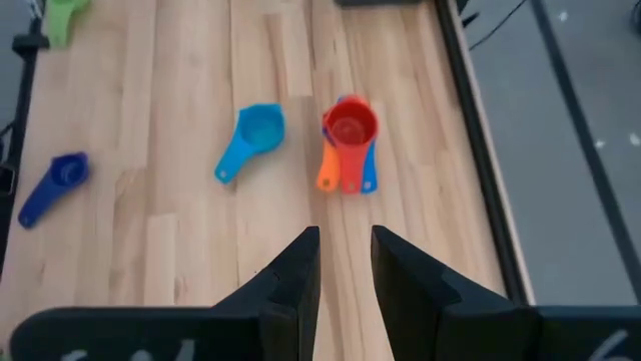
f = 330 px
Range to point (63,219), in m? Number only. 0.483
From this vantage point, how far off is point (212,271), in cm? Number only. 47.0
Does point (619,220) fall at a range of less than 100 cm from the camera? no
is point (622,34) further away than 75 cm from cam yes
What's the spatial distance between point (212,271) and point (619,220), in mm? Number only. 1736
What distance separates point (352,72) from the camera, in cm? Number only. 57.0
